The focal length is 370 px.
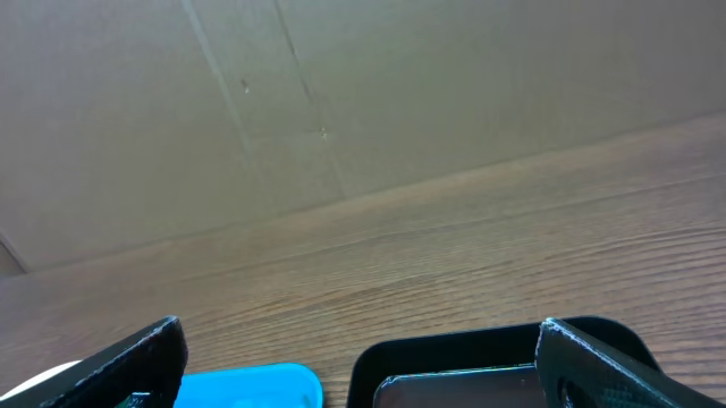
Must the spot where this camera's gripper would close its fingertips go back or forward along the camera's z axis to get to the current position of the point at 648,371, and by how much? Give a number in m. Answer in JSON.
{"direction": "back", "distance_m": 0.029}

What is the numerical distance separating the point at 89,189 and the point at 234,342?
56.8 cm

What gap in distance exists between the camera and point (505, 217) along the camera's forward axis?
0.459m

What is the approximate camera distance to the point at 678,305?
0.279 metres

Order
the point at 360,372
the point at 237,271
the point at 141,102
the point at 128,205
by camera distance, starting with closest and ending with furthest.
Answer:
the point at 360,372
the point at 237,271
the point at 141,102
the point at 128,205

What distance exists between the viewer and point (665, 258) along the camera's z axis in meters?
0.323

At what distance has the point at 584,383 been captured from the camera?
0.076 metres

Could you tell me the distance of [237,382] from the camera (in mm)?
334

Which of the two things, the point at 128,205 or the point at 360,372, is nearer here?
the point at 360,372

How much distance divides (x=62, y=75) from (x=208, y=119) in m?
0.273

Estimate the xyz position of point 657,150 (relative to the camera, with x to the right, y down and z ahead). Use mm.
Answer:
(399, -70, 487)

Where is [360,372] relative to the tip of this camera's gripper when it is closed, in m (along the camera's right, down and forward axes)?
(0.000, 0.090, 0.175)

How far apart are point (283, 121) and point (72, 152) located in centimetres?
44.4

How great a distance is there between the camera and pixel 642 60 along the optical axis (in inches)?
20.13

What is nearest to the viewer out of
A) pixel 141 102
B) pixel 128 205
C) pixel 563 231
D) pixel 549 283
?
pixel 549 283

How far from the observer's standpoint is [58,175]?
0.743m

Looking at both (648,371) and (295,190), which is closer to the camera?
(648,371)

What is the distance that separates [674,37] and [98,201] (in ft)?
3.374

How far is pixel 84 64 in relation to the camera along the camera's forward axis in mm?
629

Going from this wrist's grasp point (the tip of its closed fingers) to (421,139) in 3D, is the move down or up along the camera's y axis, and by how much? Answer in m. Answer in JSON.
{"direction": "up", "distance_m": 0.137}

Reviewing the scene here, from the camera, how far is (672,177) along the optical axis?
0.425 metres

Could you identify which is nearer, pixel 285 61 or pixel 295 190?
pixel 285 61

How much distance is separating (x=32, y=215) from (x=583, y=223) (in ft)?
3.436

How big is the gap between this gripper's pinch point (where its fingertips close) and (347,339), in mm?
281

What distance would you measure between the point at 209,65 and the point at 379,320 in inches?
19.40

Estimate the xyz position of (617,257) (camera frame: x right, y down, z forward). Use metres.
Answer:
(0.242, 0.052, 0.342)

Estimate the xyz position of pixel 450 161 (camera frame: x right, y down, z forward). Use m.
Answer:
(0.152, -0.068, 0.613)
